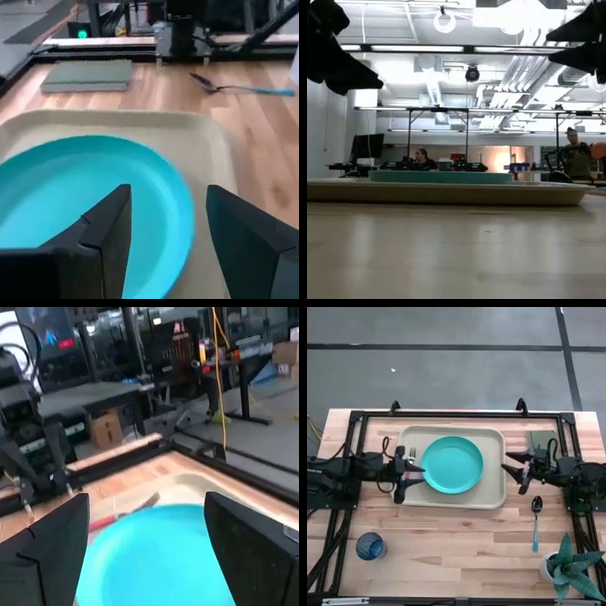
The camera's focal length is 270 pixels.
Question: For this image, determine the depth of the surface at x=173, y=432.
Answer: 3.422 m

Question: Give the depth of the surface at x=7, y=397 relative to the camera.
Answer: 0.361 m

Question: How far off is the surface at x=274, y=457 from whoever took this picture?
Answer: 2.397 m

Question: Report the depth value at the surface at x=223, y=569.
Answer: 0.093 m

